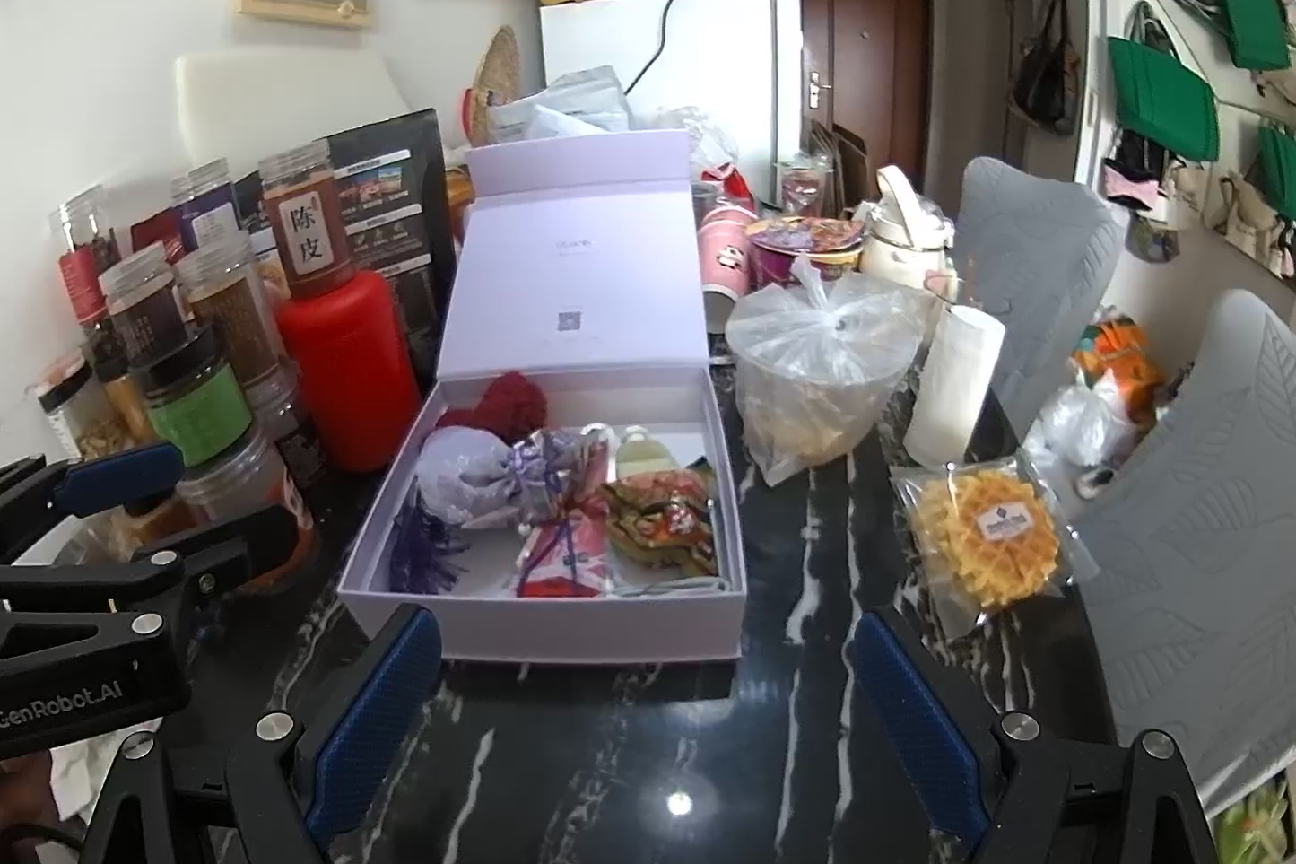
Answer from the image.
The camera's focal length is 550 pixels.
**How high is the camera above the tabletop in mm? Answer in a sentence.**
The lens's height over the tabletop is 277 mm.

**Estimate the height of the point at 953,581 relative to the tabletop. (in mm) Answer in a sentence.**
Measured up from the tabletop, the point at 953,581 is at 31 mm.

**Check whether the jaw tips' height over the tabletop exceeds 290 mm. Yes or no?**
no

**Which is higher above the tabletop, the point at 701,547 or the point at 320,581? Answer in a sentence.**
The one that's higher is the point at 701,547.

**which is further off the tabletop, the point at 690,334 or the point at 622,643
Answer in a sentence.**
The one that's higher is the point at 690,334.

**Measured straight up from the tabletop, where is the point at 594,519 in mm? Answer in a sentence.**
Relative to the tabletop, the height of the point at 594,519 is 19 mm.

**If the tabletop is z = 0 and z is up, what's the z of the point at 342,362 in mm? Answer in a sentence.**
Relative to the tabletop, the height of the point at 342,362 is 104 mm.

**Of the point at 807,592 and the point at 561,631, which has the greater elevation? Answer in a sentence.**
Of the point at 807,592 and the point at 561,631, the point at 561,631 is higher.

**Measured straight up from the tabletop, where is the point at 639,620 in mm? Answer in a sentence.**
Measured up from the tabletop, the point at 639,620 is at 40 mm.

